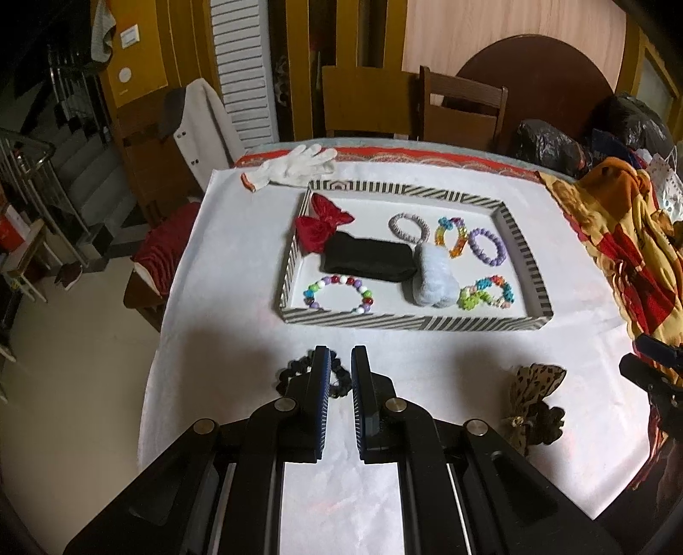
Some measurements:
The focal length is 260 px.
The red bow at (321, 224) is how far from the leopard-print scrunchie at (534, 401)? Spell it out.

Thirty-three centimetres.

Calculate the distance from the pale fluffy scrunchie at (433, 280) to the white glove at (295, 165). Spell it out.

Thirty-five centimetres.

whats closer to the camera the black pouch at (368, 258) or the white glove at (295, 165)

The black pouch.

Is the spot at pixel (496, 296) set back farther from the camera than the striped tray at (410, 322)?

Yes.

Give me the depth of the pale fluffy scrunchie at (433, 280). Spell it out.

Twenty-seven centimetres.

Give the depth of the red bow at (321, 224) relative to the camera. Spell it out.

Thirty-four centimetres.

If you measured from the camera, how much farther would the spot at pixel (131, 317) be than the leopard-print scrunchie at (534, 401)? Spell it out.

Ninety-two centimetres.

